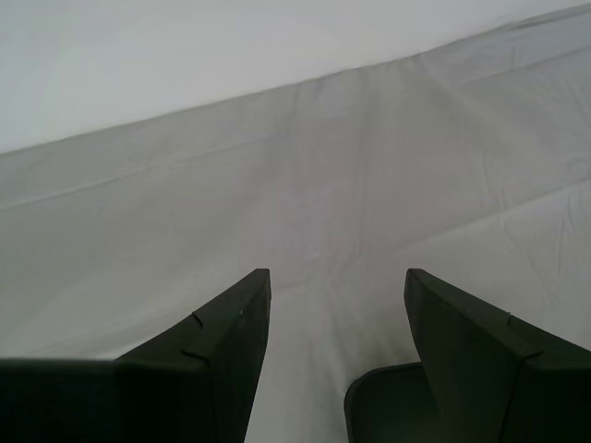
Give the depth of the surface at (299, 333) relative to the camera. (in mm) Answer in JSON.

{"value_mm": 303}

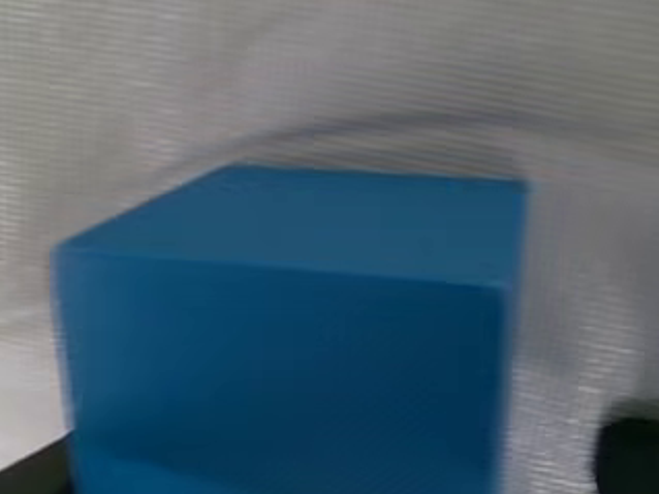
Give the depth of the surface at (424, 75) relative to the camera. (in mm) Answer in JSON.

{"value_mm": 98}

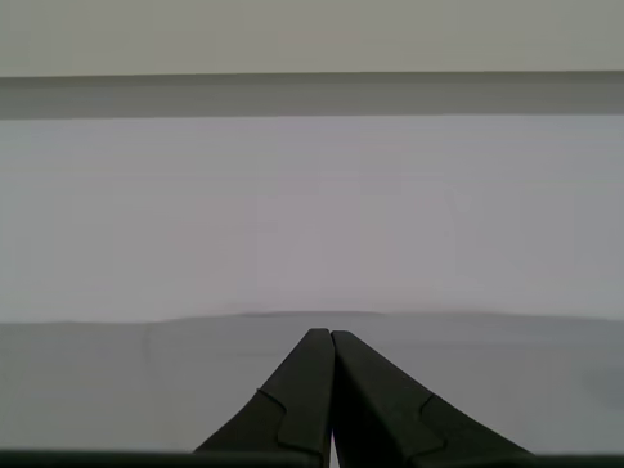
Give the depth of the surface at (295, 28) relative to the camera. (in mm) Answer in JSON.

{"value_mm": 397}

